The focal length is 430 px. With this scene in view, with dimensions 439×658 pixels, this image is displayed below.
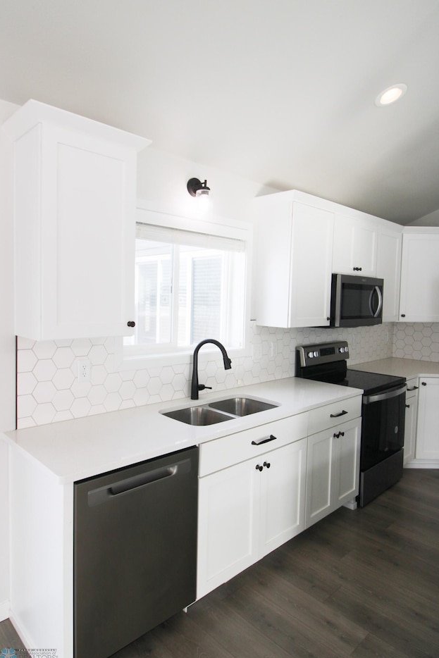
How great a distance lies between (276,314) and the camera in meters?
2.95

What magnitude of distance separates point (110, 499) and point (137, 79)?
5.75 ft

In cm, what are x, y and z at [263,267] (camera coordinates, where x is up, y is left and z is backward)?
(43, -31, -303)

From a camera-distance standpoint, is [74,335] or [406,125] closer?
[74,335]

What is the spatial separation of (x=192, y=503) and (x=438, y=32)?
8.42ft

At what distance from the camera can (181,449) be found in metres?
1.85

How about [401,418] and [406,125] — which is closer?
[406,125]

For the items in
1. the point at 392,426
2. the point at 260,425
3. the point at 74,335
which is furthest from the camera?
the point at 392,426

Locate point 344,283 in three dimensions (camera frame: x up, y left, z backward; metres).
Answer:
(0.34, -0.94, -3.24)

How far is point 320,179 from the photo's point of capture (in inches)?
128

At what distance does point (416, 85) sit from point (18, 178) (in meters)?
2.24

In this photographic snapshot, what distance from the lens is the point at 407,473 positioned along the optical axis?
3.77 m

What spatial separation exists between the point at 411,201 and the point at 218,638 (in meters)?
3.86

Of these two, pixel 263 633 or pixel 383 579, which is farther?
pixel 383 579

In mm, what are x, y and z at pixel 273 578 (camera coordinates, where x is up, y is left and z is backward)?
(-1322, -283, -2300)

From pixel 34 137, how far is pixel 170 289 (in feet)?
3.82

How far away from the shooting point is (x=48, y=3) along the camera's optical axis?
1489 millimetres

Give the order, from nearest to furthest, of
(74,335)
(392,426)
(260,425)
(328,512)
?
(74,335) → (260,425) → (328,512) → (392,426)

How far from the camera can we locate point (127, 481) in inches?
64.7

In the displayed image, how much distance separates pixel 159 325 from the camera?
2.62 m

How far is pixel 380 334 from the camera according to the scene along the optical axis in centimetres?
469

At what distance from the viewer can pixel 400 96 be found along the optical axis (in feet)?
8.42

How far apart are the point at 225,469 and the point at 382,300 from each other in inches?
96.2
